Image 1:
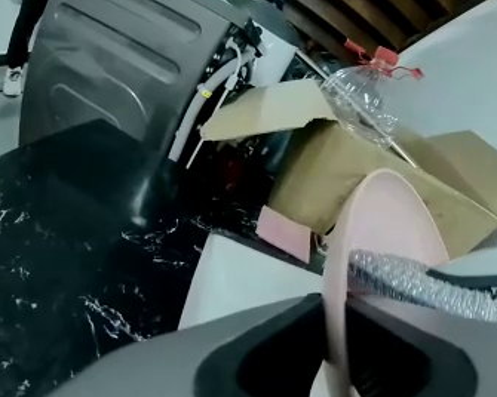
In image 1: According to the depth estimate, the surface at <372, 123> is 46.6 centimetres from the camera.
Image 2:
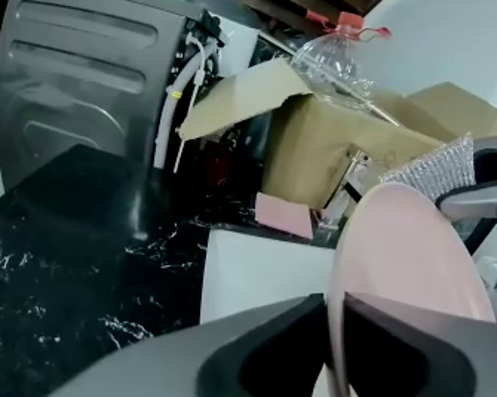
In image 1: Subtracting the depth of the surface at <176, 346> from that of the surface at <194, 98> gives 41.3 centimetres.
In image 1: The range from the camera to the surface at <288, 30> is 100.2 centimetres.
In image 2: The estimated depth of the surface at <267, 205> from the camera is 42.1 centimetres.
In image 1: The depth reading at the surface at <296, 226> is 43.6 centimetres.
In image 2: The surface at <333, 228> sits 42.4 centimetres from the camera.
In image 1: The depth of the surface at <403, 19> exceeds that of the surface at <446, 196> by 78.4 centimetres.
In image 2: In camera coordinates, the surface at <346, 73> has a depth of 45.0 centimetres.
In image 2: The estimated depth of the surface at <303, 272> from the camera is 32.5 centimetres.
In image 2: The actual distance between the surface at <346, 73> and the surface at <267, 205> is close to 36.6 centimetres.
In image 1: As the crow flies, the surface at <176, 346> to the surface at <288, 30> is 133.8 centimetres.
